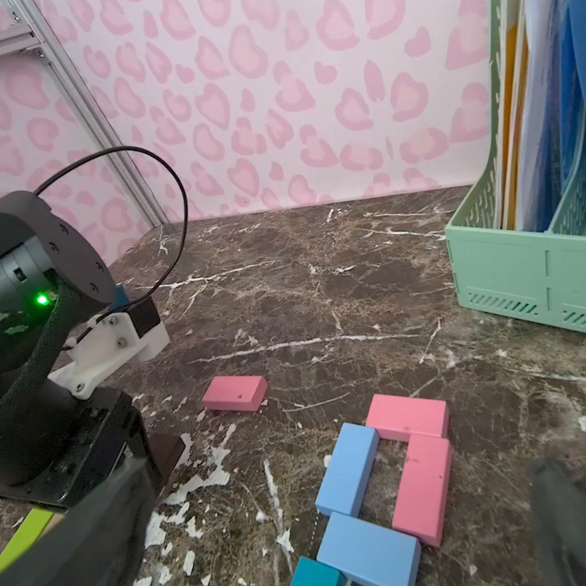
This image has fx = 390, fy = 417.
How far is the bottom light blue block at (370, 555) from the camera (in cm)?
24.4
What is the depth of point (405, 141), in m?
0.61
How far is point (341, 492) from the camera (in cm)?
27.5
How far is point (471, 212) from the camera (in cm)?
37.8
